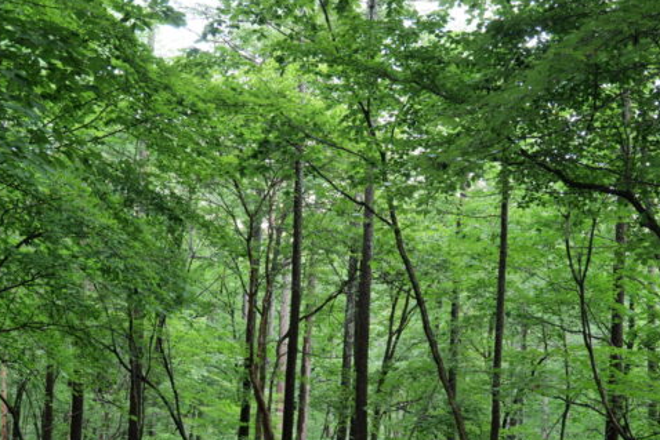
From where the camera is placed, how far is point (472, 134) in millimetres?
9151

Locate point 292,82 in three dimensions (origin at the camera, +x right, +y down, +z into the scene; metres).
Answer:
(-0.87, -3.06, 19.19)

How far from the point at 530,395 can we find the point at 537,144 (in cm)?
1161

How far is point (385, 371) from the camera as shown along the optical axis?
853 inches

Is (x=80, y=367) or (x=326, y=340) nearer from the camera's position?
(x=80, y=367)

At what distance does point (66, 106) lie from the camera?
7.56m

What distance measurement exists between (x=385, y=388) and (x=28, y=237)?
12171 millimetres

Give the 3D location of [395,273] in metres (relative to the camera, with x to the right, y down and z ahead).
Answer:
(1.77, 1.49, 22.81)

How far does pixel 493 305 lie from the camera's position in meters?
21.1

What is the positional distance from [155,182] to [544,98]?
20.4 ft

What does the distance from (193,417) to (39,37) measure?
26.2 meters

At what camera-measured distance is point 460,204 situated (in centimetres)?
2145

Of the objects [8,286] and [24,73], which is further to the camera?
[8,286]

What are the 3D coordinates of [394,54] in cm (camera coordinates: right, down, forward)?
(90, -234, 1235)

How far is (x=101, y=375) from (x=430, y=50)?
11.8m

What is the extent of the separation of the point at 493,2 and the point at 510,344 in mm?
27349

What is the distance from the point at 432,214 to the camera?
21338mm

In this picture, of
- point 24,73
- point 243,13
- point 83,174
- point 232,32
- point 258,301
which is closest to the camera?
point 24,73

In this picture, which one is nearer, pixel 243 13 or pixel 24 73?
pixel 24 73

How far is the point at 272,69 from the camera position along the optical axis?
64.6 ft

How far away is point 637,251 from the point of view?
12159mm

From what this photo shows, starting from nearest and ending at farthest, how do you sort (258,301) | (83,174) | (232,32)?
(83,174)
(232,32)
(258,301)

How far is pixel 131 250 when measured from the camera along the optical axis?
36.8 feet
